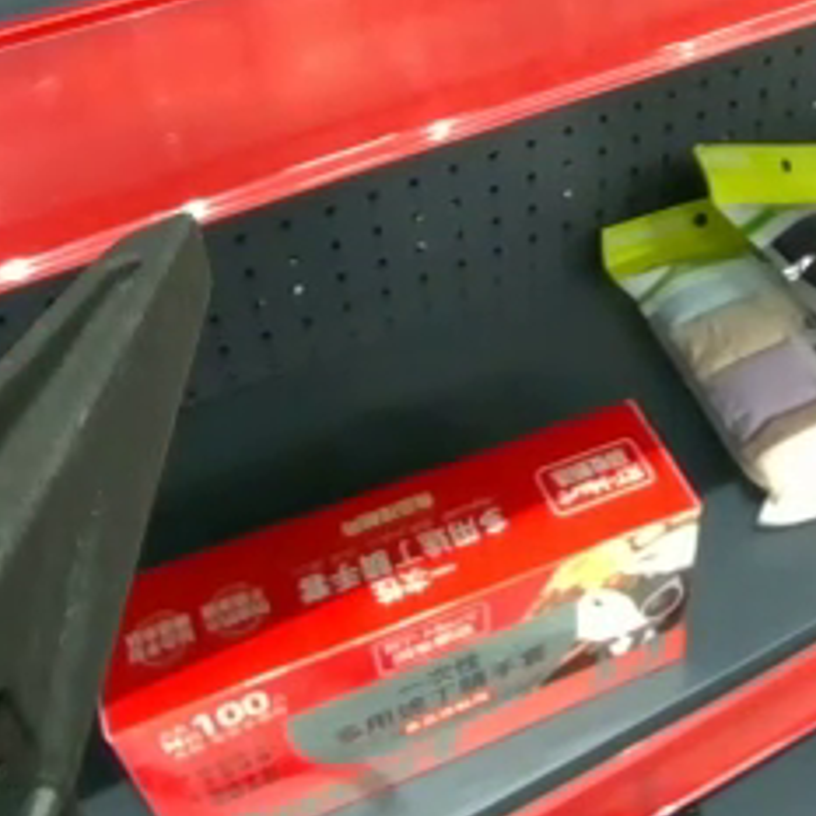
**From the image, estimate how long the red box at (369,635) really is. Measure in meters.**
0.241 meters

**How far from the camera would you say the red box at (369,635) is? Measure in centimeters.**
44.2 centimeters

